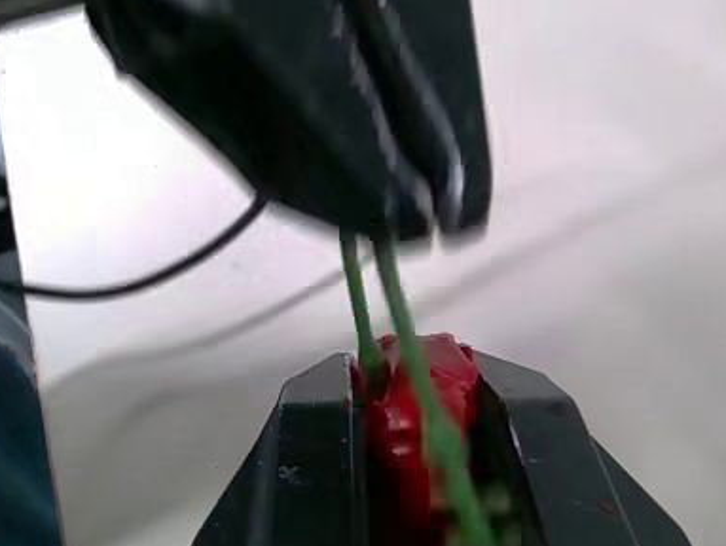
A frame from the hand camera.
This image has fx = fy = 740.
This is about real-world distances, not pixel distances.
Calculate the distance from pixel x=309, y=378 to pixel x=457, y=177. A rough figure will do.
They're about 1 inch apart.
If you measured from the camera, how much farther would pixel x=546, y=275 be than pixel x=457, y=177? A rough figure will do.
About 8 inches further away.
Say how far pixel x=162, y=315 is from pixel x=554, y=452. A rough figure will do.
That's roughly 11 inches.
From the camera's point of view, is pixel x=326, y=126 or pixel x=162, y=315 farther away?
It's pixel x=162, y=315.
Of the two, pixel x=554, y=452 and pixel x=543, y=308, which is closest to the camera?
Pixel x=554, y=452 is closer to the camera.
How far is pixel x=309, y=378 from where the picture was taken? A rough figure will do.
Roughly 3 inches from the viewpoint.
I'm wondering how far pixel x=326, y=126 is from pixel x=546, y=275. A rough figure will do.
My estimate is 9 inches.
